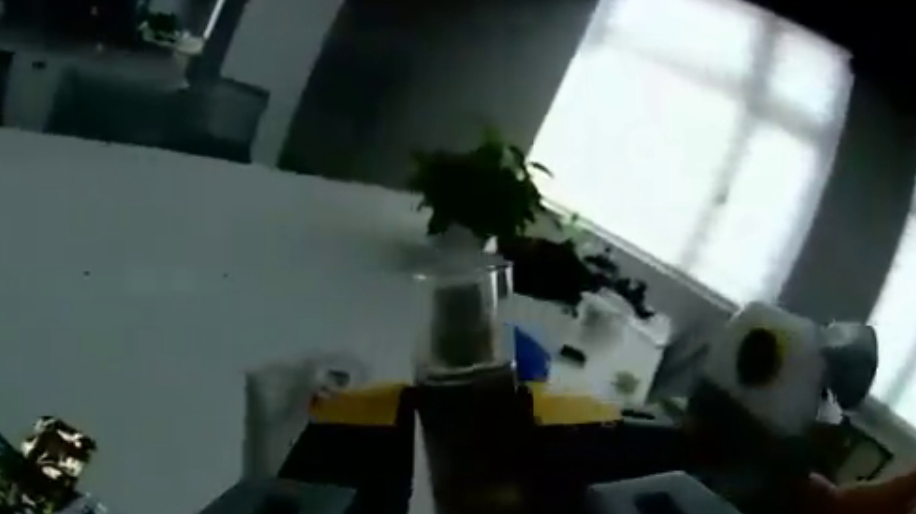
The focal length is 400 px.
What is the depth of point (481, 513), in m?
0.104
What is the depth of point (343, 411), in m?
0.093
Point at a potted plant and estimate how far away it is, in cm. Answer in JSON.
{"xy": [477, 191], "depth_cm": 97.7}
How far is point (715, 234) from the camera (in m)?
1.836
